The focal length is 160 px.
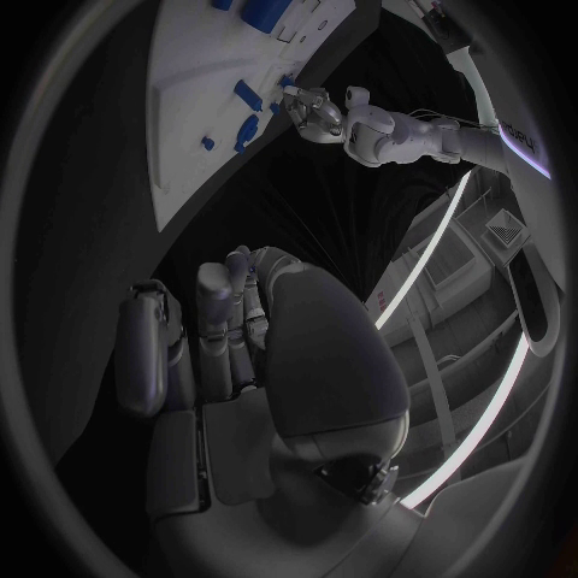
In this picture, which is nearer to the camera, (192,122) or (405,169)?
(192,122)

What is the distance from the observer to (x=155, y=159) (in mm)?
114

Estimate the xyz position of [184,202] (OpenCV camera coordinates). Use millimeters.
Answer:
(-194, -132, 262)

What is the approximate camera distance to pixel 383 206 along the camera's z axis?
94.7cm

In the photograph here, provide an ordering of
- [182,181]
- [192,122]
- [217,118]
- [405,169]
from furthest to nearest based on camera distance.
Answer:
1. [405,169]
2. [182,181]
3. [217,118]
4. [192,122]

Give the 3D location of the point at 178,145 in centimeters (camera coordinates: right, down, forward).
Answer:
(-11.5, -12.4, 12.7)

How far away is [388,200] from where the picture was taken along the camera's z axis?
93.5cm

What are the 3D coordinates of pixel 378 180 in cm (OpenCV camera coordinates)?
(59.9, -55.7, 85.4)

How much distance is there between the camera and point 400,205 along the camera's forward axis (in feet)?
3.212

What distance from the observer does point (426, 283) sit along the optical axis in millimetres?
1720

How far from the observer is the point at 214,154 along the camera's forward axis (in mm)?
252

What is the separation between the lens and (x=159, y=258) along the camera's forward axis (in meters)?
0.296

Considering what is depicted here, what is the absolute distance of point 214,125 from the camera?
0.535 ft

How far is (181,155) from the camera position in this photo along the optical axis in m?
0.145

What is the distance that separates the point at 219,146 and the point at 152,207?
0.504 feet

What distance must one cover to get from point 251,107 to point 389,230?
46.77 inches

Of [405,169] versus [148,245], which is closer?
[148,245]

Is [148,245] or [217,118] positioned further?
[148,245]

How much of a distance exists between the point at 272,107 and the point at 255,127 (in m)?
0.074

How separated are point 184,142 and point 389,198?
1214mm

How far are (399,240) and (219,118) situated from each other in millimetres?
1430

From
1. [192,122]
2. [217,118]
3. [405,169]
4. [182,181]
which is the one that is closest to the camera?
[192,122]

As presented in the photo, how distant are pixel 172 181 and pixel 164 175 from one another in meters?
0.049
